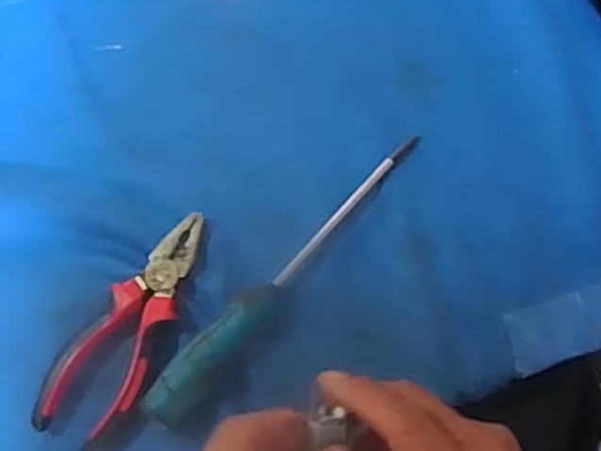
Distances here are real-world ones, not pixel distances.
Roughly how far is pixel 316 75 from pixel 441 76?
0.088 meters

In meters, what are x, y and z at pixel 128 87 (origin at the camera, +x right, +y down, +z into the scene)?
(-0.123, -0.099, 0.511)

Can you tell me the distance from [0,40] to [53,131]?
3.24 inches

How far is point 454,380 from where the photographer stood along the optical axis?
0.439 metres

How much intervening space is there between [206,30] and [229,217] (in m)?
0.147

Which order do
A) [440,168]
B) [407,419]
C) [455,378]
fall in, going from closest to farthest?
[407,419] < [455,378] < [440,168]

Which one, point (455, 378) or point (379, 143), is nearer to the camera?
point (455, 378)

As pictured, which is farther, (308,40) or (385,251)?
(308,40)

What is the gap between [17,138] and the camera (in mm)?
500

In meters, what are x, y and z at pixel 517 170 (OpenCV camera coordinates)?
(0.148, -0.037, 0.481)

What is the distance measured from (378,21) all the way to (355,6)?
2.1 cm

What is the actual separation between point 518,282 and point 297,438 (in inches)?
7.66

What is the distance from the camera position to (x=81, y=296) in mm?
464

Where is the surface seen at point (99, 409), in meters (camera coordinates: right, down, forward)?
(-0.127, 0.116, 0.449)

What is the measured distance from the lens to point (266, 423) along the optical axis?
341 millimetres

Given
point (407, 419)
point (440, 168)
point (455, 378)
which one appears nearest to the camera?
point (407, 419)

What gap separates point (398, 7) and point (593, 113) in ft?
0.513

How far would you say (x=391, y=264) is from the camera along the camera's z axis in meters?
0.463

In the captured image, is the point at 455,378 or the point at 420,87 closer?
the point at 455,378

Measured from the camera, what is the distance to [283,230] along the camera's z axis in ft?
1.549

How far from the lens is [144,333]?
44.3cm

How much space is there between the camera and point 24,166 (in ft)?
1.622

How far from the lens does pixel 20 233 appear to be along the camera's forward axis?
0.480 meters
